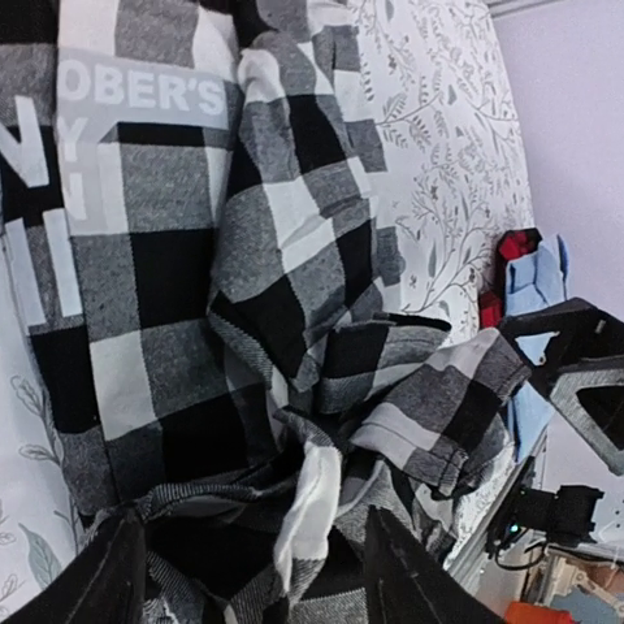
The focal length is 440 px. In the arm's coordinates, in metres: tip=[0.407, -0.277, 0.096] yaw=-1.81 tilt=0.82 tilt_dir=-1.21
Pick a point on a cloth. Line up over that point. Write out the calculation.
Cloth: at (536, 276)
Where the gripper would land: (120, 448)
Error right in the picture ≈ 0.428 m
Error up in the picture ≈ 0.077 m
Picture right, in the arm's axes = (cos(yaw), sin(yaw)) = (cos(-1.81), sin(-1.81)) = (-0.237, -0.972)
Picture up, in the arm's axes = (-sin(yaw), cos(yaw)) = (0.972, -0.237)
Move = error right × picture right + error up × picture up = 0.428 × (-0.237, -0.972) + 0.077 × (0.972, -0.237) = (-0.027, -0.434) m
Target = tip + move = (0.407, -0.277) + (-0.027, -0.434) = (0.380, -0.711) m
Length of the move = √((-0.027)² + (-0.434)²) = 0.435 m
Lined up to begin with (within 0.02 m)? 0.435 ≥ 0.02, so no
